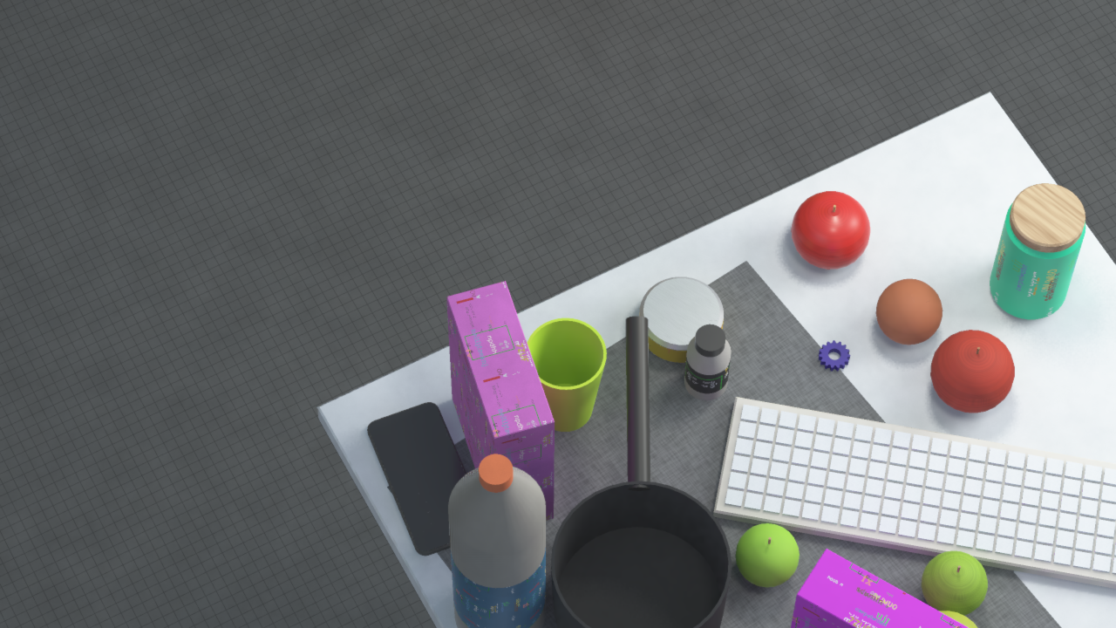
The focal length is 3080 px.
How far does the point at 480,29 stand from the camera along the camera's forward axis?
4.313 metres

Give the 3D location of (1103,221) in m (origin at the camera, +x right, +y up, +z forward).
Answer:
(0.738, 0.124, 4.165)

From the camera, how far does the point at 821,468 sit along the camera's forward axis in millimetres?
3033

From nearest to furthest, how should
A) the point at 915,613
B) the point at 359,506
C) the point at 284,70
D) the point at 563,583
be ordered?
the point at 915,613 < the point at 563,583 < the point at 359,506 < the point at 284,70

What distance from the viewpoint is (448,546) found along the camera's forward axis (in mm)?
2999

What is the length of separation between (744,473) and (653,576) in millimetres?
140

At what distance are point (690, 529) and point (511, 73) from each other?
1.422 m

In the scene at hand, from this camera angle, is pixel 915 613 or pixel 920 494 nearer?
pixel 915 613

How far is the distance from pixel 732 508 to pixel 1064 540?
0.324 m

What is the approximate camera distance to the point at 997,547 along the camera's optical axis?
2.989 metres

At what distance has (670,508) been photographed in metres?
2.965

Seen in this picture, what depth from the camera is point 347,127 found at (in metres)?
4.232

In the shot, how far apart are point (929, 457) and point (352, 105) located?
143.9cm

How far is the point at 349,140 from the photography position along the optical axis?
4.222m

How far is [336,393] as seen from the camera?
4.031 metres

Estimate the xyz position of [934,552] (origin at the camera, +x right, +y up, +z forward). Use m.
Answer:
(0.366, -0.232, 2.993)

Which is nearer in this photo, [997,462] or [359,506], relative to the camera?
[997,462]

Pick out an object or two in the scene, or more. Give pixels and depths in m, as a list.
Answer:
- box (500, 385): 2.856 m
